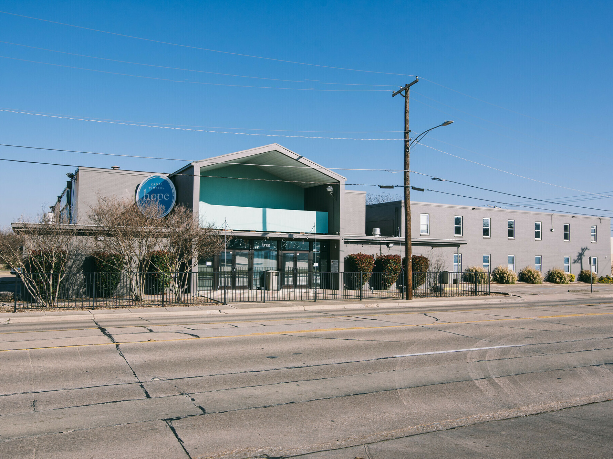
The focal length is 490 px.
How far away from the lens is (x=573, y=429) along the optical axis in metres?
6.04

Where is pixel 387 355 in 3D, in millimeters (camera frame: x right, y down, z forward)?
(1719, 2694, 10377)

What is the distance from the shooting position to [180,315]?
18441 millimetres

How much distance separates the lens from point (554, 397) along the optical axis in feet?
24.7

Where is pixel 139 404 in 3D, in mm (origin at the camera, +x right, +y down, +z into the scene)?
(-2340, 2453, 6795)

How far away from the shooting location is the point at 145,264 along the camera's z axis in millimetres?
22332

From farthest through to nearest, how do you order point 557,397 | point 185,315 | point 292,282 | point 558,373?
point 292,282 > point 185,315 > point 558,373 > point 557,397

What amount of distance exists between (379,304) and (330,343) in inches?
470

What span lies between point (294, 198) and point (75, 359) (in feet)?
80.6

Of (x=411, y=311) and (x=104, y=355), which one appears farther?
(x=411, y=311)

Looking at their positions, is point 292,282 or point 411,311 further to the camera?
point 292,282

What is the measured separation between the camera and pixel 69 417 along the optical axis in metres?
6.20

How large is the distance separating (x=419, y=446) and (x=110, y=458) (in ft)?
10.8

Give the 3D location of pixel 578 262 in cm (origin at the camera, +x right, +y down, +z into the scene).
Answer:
(2532, 309, 4552)

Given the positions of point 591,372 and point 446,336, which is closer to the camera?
point 591,372

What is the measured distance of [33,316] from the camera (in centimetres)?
1693

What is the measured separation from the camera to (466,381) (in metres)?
8.37

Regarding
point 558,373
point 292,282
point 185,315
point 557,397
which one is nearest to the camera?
point 557,397

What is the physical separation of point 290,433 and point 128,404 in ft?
8.27

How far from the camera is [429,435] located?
19.0 ft

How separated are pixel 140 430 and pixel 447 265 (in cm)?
3321

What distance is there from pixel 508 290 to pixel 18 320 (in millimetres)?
28988

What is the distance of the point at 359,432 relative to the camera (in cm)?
583
